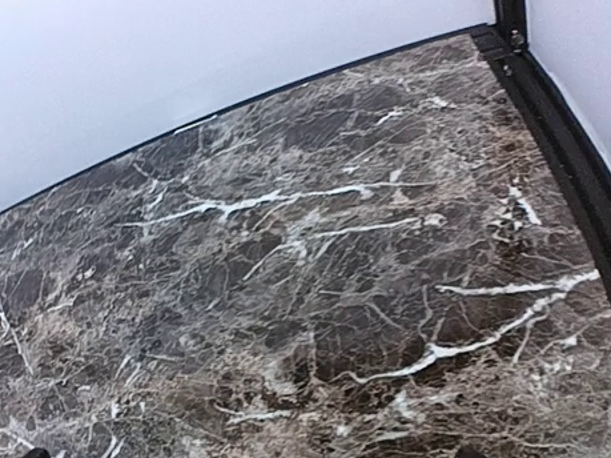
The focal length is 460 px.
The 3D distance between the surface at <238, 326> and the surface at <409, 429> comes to 15.4cm.
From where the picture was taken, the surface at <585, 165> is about 33.2cm away.
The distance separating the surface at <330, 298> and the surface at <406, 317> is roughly 5.9cm.
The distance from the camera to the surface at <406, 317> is 30.6cm.
